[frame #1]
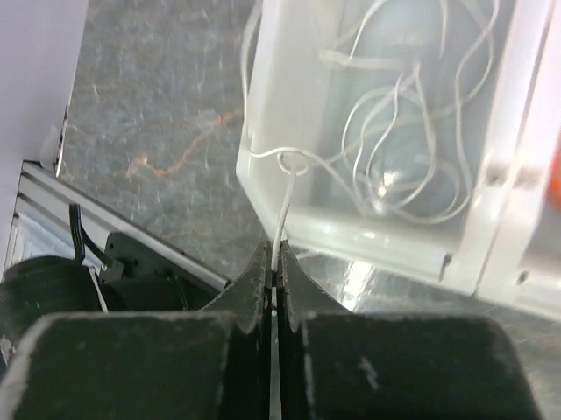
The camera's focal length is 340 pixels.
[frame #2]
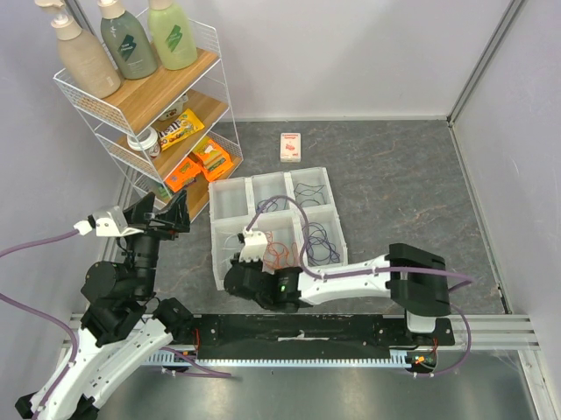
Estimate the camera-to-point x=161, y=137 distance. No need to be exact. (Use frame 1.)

It's roughly 0.32 meters from the lens.

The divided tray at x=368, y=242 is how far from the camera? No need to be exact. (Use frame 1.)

Roughly 0.18 meters.

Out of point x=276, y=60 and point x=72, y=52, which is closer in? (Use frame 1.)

Going with point x=276, y=60.

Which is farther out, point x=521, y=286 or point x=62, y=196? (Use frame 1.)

Probably point x=62, y=196.

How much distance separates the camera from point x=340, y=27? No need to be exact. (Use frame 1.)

The depth is 0.23 meters.

